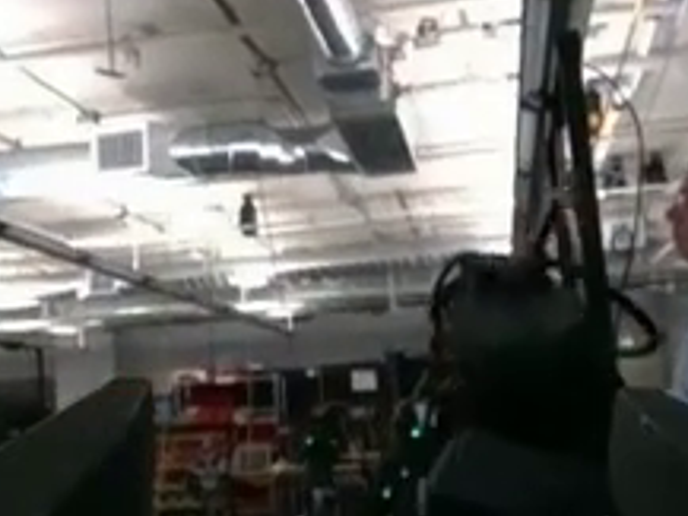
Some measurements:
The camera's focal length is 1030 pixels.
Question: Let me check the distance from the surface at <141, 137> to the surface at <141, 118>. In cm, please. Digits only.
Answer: 9.5

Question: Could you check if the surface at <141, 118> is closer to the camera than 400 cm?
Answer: no

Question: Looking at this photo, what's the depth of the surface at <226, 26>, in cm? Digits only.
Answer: 398.1

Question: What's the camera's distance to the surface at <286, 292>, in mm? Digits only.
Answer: 5266

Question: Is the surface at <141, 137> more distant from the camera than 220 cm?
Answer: yes

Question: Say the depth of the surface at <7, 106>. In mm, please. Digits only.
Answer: 4491

